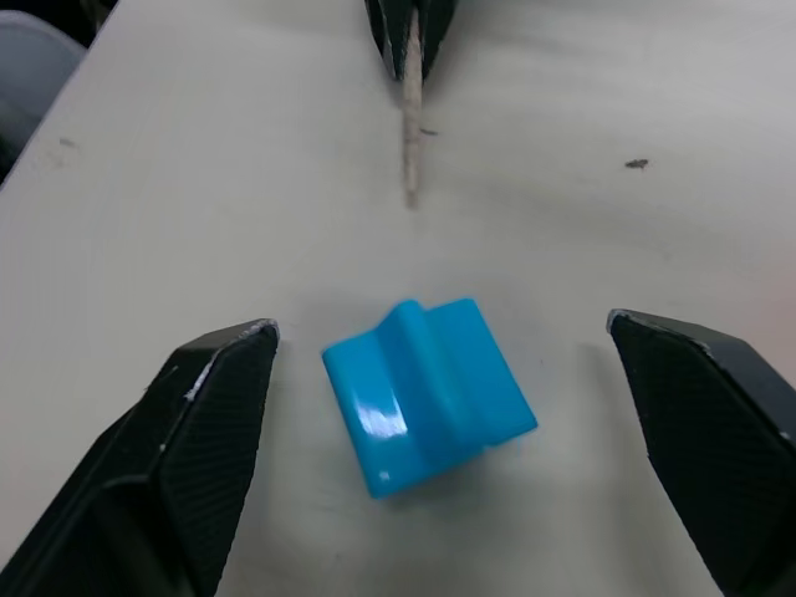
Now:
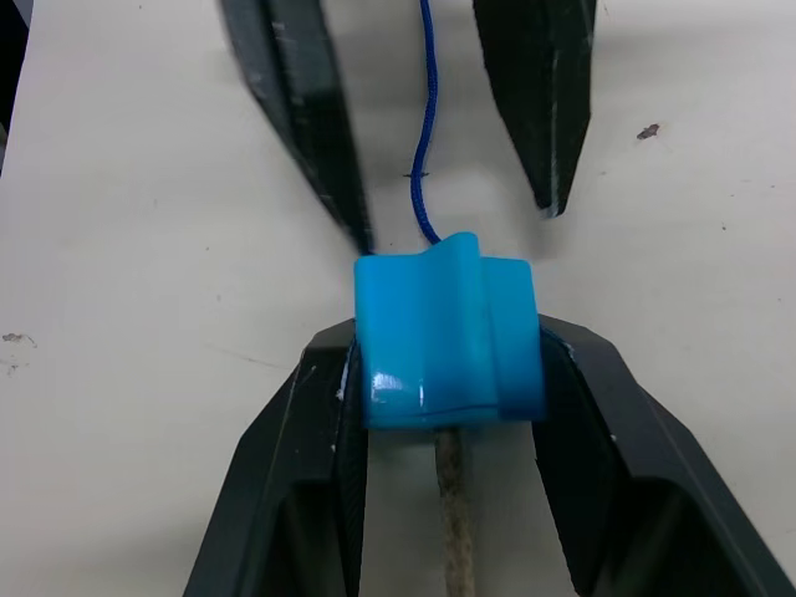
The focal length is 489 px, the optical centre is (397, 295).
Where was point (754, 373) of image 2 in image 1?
hidden
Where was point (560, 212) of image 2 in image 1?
moved
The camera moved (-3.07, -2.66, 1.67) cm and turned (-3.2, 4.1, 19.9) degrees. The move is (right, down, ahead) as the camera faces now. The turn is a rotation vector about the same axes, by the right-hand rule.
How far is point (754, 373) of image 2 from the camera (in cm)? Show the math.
Match in image 1: hidden, so can't triangulate
Depth ≈ 10.2 cm
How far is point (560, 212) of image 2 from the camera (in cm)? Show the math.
Match in image 1: it moved, so can't triangulate
Depth ≈ 9.6 cm
